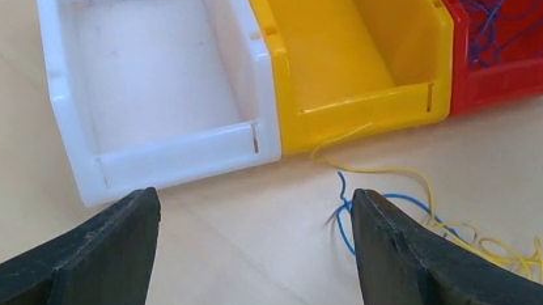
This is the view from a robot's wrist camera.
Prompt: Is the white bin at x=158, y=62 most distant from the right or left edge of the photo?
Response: right

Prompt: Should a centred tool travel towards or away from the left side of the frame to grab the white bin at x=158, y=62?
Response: towards

